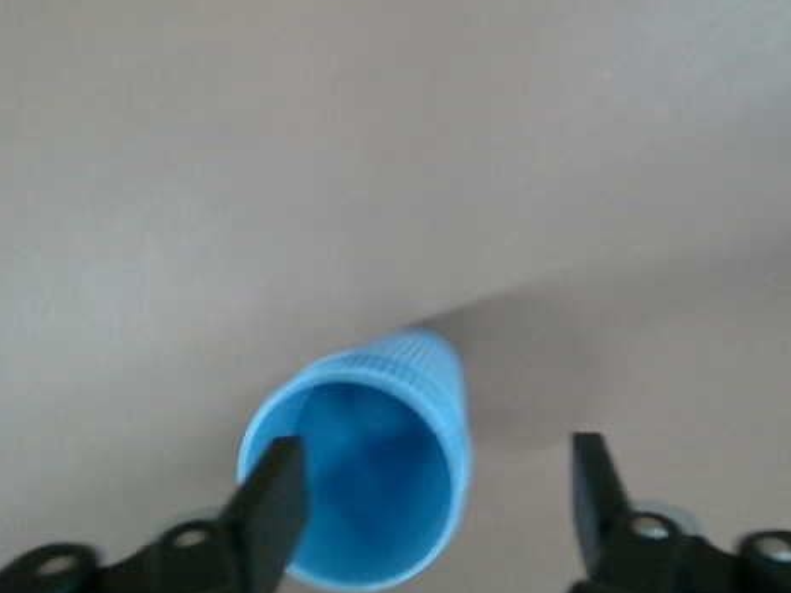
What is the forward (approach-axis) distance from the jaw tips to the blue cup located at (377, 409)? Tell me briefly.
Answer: About 0.18 metres along the axis.
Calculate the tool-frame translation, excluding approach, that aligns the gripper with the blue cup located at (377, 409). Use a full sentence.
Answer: It's 0.04 metres left and 0.06 metres down in the gripper's frame.
